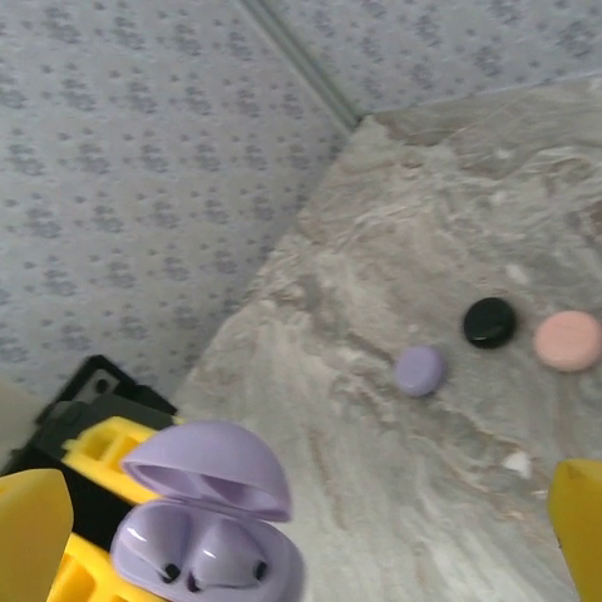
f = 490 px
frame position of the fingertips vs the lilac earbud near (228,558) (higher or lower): Higher.
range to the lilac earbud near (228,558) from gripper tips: 0.027 m.
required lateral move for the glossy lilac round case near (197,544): Left.
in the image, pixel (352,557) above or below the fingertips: Below.
